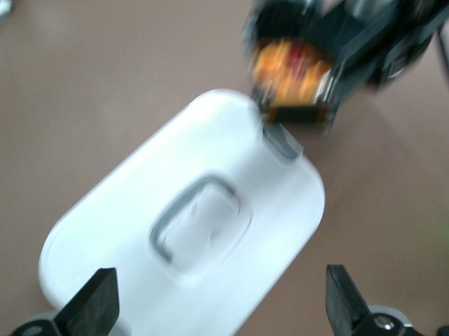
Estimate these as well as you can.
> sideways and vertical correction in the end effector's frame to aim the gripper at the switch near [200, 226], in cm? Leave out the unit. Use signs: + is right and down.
(-4.8, 6.8)
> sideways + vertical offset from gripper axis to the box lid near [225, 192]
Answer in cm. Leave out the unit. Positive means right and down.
(-1.7, 2.9)
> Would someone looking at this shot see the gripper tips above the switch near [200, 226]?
no
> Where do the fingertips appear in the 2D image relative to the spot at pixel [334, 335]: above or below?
above
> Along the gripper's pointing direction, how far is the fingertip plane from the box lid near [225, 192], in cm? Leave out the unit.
29.1
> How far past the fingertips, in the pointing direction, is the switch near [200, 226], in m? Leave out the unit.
0.270
